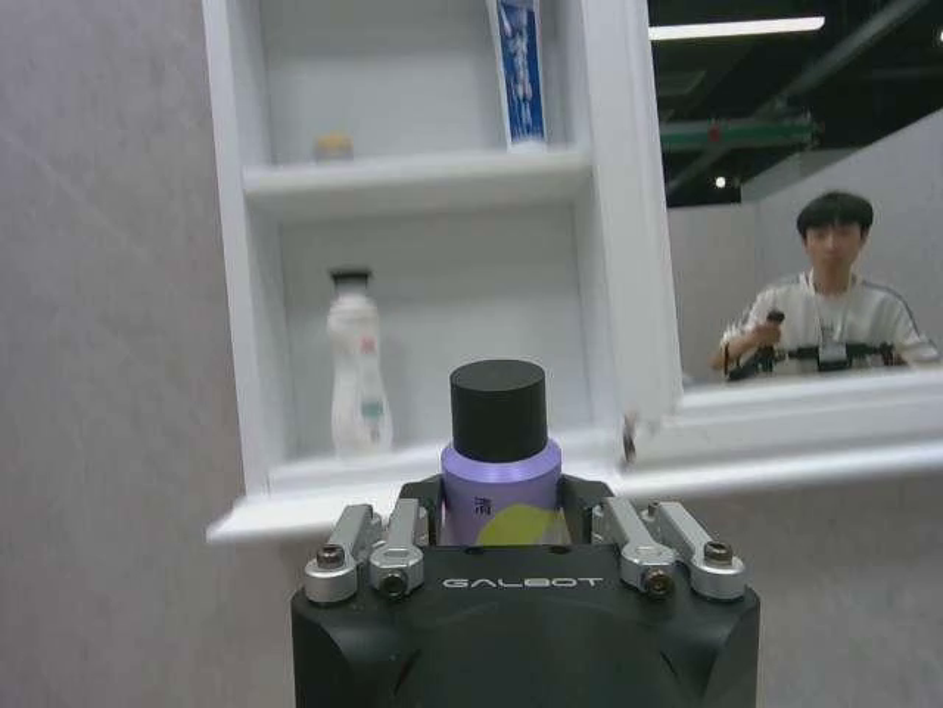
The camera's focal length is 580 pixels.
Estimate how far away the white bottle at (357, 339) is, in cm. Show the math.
Real size ≈ 14.1 cm
Edges: (354, 268), (362, 452)
Size in the image = sqrt((362 - 354)^2 + (452 - 268)^2) = 184 px
Depth = focal length * real size / size in the image = 580 * 14.1 / 184 = 44.4 cm
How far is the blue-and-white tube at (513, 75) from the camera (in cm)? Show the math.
Real size ≈ 3.5 cm
Edges: (499, 76), (541, 74)
Size in the image = sqrt((541 - 499)^2 + (76 - 74)^2) = 42 px
Depth = focal length * real size / size in the image = 580 * 3.5 / 42 = 48.3 cm
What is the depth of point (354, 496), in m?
0.40
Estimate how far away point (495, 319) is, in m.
0.53
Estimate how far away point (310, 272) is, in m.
0.52
